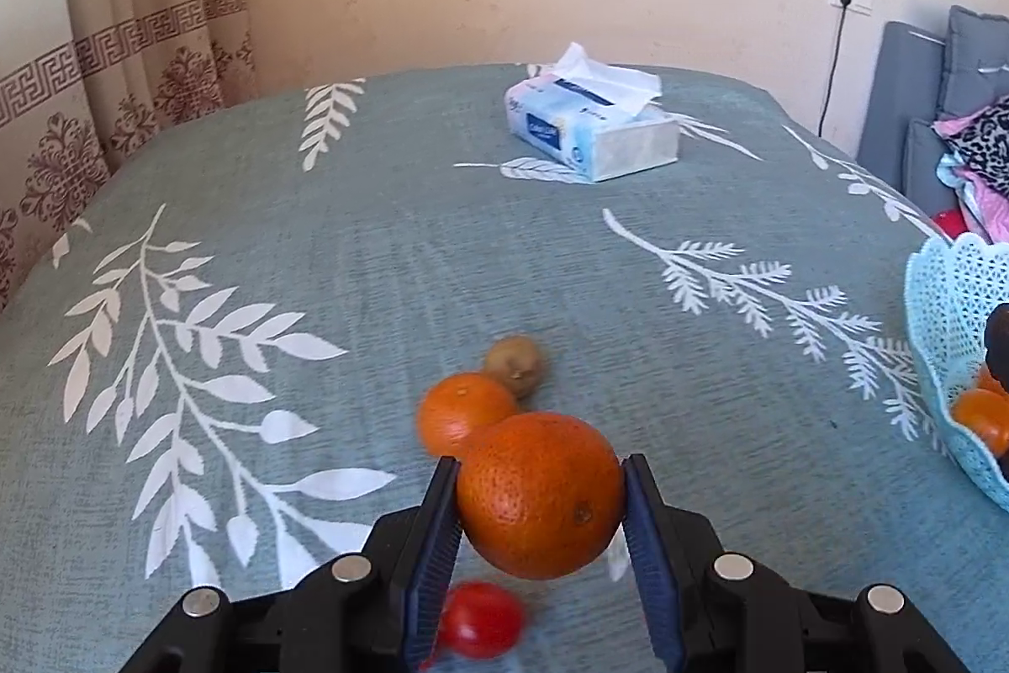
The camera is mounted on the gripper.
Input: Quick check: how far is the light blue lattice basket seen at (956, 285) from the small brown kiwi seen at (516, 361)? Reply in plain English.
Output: Just about 11.0 in.
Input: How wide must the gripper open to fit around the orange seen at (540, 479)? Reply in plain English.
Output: I'd say 1.4 in.
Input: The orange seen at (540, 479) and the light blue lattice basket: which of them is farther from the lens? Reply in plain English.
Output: the light blue lattice basket
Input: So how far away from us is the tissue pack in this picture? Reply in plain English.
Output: Roughly 13.9 in from the viewpoint.
